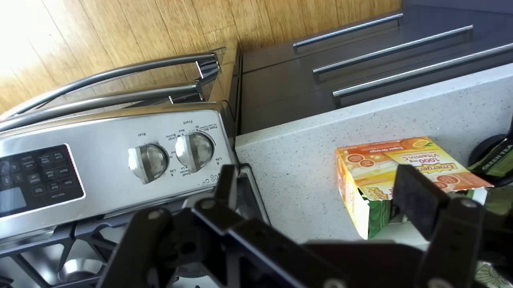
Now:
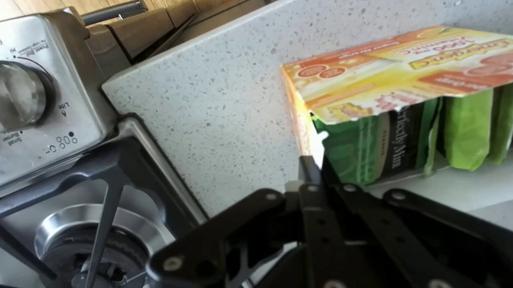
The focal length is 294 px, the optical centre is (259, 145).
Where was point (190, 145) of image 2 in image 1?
[273, 184]
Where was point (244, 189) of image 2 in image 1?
[297, 213]
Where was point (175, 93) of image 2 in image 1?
[274, 156]
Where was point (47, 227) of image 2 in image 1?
hidden
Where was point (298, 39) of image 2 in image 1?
[348, 136]
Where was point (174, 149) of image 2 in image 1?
[264, 185]
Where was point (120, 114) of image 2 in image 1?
[240, 163]
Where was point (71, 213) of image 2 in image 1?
hidden
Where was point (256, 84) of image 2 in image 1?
[320, 156]
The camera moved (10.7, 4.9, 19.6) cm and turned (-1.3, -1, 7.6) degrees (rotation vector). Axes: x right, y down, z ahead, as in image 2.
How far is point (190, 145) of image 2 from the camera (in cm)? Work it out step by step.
Same point in image 1: (273, 184)
Lens distortion: small
Corrected for the turn = (273, 184) rotated by (1.3, 1, -7.6) degrees = (283, 175)
Parallax in x = 283 − 190 = 93 px
Pixels from centre = 283 − 259 = 24 px
Depth = (focal length × move right − pixels from centre × move ahead) ÷ parallax = (294 × 10.7 − 24 × 19.6) ÷ 93 = (3145.8 − 470.4) ÷ 93 = 2675.4 ÷ 93 = 28.8 cm
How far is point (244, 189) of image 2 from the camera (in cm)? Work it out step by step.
Same point in image 1: (297, 213)
Lens distortion: small
Corrected for the turn = (297, 213) rotated by (1.3, 1, -7.6) degrees = (310, 200)
Parallax in x = 310 − 244 = 66 px
Pixels from centre = 310 − 259 = 51 px
Depth = (focal length × move right − pixels from centre × move ahead) ÷ parallax = (294 × 10.7 − 51 × 19.6) ÷ 66 = (3145.8 − 999.6) ÷ 66 = 2146.2 ÷ 66 = 32.5 cm
